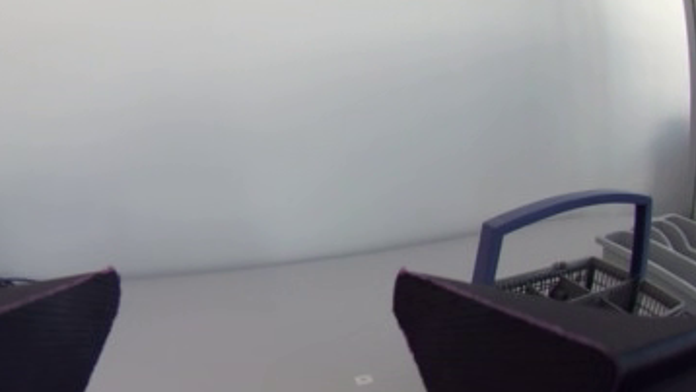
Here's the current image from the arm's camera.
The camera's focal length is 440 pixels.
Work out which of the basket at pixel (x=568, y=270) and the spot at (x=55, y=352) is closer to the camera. spot at (x=55, y=352)
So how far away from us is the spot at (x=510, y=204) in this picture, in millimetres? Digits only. 948
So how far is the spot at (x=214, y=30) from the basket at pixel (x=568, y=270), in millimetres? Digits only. 653
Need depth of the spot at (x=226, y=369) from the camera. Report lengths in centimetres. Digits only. 47.7
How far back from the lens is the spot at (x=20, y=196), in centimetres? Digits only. 64.3
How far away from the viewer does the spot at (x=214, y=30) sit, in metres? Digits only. 0.698
